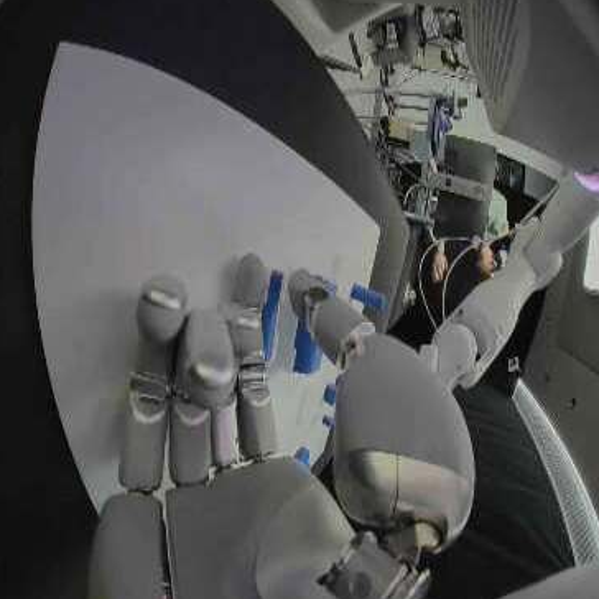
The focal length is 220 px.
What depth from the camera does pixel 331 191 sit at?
0.191m

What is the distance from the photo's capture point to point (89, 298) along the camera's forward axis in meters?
0.061

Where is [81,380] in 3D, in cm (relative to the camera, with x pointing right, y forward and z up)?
(-9.1, 6.0, -2.5)

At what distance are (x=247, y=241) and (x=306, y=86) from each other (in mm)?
105

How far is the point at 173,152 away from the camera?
0.256 ft

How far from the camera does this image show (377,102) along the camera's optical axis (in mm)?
1086

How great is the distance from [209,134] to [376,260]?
32.2 cm

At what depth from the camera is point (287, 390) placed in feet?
0.683

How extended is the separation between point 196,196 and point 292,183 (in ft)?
0.241

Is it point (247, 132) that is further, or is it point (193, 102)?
point (247, 132)

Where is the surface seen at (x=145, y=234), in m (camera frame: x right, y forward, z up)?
(-0.063, 0.076, 0.023)

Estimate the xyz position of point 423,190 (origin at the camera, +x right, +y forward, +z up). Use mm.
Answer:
(691, 1082, 496)

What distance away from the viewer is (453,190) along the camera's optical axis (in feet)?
3.244

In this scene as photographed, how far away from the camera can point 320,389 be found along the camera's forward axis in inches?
11.22

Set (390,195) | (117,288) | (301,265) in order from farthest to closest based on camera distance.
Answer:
(390,195) → (301,265) → (117,288)

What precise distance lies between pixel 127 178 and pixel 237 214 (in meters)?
0.060

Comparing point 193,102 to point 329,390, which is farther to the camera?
point 329,390

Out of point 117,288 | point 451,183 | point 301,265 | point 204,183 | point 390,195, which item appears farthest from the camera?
point 451,183

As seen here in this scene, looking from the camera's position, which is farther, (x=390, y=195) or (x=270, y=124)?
(x=390, y=195)

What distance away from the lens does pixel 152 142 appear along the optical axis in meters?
0.069

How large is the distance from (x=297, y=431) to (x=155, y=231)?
252 mm

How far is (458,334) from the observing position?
369 millimetres

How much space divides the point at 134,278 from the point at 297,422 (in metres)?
0.228
